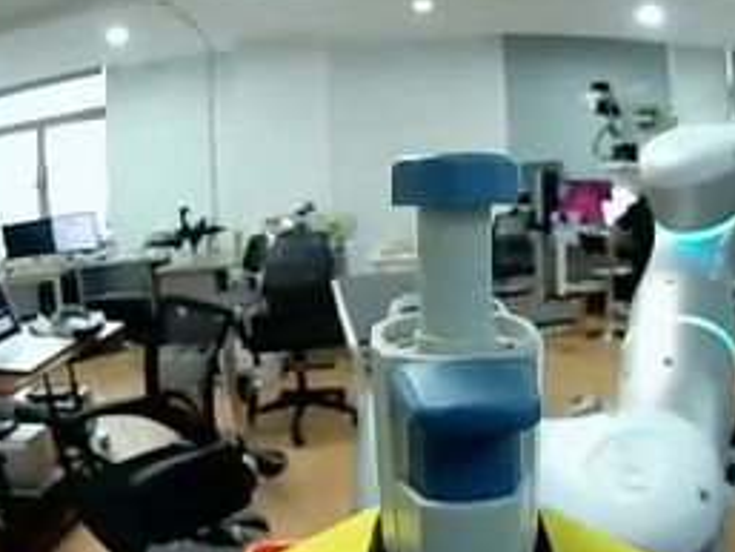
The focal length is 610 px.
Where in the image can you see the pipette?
[456,519]

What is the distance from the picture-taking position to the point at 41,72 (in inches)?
193.21

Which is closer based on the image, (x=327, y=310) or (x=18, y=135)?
(x=327, y=310)

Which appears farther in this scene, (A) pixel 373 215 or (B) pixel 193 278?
(A) pixel 373 215

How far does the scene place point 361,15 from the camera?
4490 millimetres

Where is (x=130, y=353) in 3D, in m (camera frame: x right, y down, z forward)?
(-1.951, 0.613, 4.676)

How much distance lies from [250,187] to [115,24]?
1.89 m

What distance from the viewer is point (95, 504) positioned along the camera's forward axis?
131.9cm

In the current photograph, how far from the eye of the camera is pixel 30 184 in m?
5.41

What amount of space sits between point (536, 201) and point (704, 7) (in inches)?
87.91

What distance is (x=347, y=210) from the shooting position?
17.417ft

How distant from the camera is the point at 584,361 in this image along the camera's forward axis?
3.79 meters

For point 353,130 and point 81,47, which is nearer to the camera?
point 81,47

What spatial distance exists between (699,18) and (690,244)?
4907 millimetres

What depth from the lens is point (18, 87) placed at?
5262 millimetres

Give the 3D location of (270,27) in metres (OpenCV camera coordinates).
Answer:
(-0.832, -1.999, 4.597)

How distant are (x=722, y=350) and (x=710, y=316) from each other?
37mm

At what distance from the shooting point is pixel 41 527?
6.739ft
